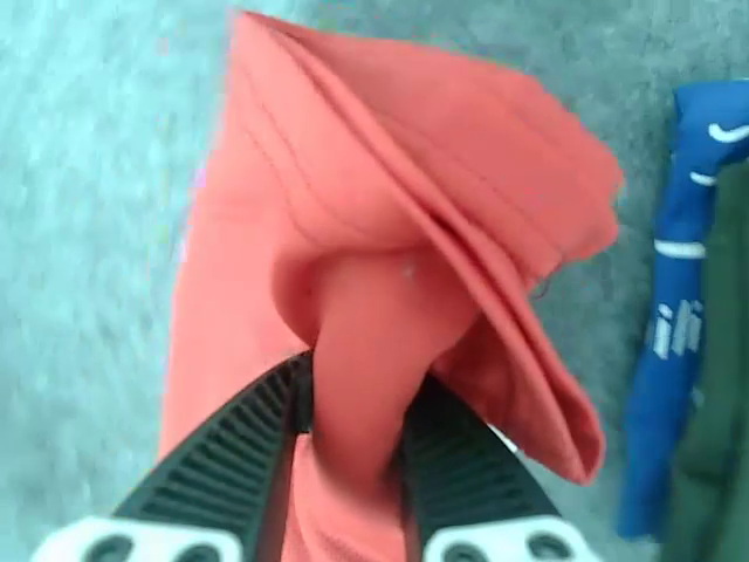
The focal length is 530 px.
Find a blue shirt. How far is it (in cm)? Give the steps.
Position in the image: (673, 338)
Opposite edges: (641, 535), (719, 80)
Span in pixels = √((719 − 641)² + (535 − 80)²) = 462 px
Physical span ≈ 15.8 cm
Distance = focal length × physical span ÷ span in pixels = 530 × 15.8 ÷ 462 = 18.1 cm
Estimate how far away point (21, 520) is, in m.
0.246
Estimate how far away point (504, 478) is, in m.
0.091
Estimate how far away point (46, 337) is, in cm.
21.6
